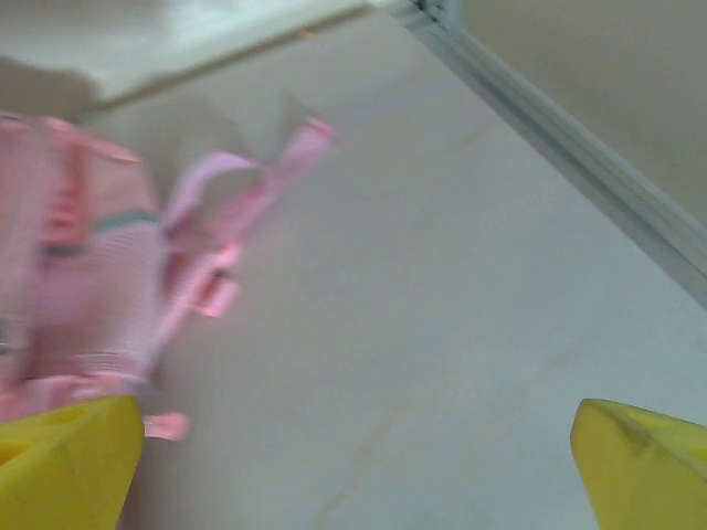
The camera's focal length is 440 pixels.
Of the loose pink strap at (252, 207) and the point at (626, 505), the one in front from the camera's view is the point at (626, 505).
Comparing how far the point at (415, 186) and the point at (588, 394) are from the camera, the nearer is the point at (588, 394).
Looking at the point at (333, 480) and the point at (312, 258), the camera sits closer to the point at (333, 480).
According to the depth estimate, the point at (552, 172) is 31 cm from the camera.
